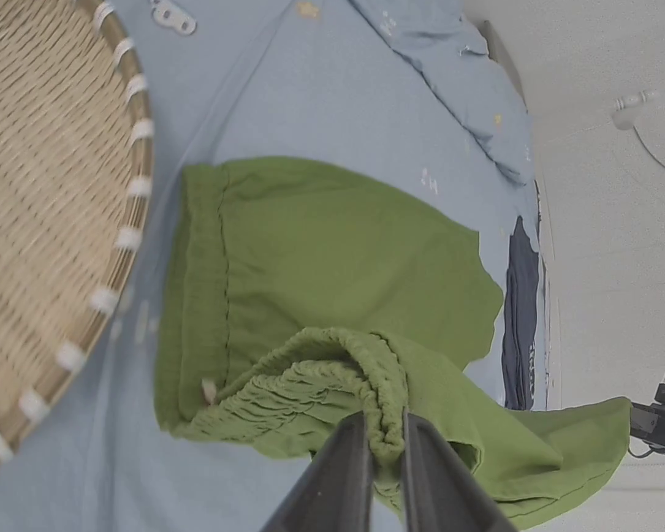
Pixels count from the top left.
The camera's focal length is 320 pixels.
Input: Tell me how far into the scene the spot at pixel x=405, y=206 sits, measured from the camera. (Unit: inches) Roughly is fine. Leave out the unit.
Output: 15
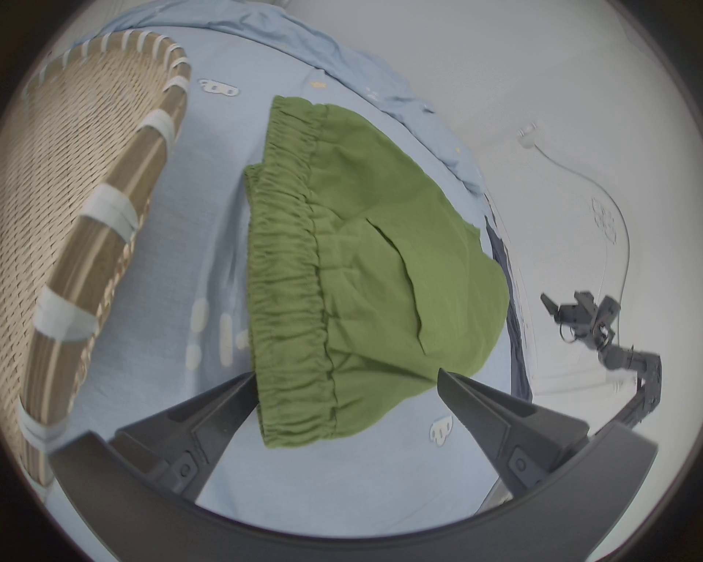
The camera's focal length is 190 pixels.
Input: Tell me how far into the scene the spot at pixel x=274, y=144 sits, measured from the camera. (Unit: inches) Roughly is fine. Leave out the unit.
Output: 3
